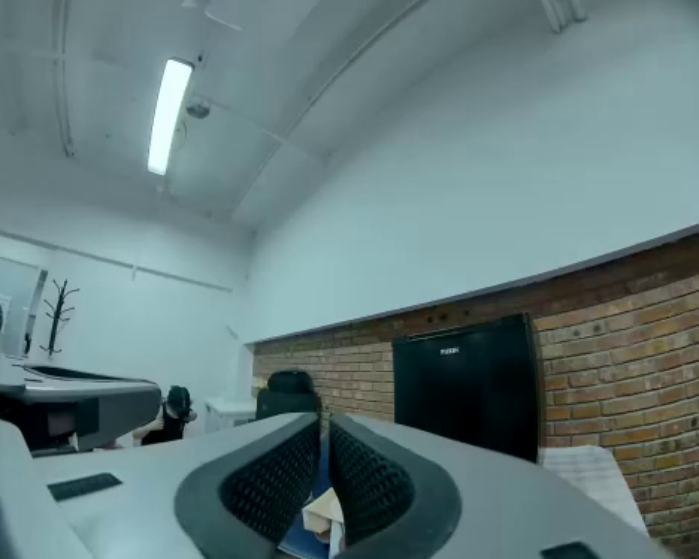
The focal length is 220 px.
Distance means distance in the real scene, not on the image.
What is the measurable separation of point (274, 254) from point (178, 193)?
5.552ft

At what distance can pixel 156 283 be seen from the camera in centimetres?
214.9

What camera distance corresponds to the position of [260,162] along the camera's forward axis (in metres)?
2.313

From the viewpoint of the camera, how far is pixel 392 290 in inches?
48.39

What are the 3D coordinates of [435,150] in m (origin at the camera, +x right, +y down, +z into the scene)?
(0.516, -0.767, 1.239)

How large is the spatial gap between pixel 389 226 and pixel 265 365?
2027 mm

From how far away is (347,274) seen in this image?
1.525 metres

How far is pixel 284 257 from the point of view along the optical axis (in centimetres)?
230.8

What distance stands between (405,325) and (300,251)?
1229 millimetres

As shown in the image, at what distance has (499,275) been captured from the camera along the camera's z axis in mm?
856

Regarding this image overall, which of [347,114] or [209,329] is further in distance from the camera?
[209,329]

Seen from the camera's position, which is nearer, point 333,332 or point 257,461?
point 257,461

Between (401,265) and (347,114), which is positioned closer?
(401,265)

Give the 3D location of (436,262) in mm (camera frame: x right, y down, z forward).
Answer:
(424, -87, 1080)

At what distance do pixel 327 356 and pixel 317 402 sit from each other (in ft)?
1.196

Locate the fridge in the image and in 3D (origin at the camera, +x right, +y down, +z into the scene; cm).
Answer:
(463, 386), at (31.1, 27.7, 53.8)

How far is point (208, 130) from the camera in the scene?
1.827 metres

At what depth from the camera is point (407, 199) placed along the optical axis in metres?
1.313
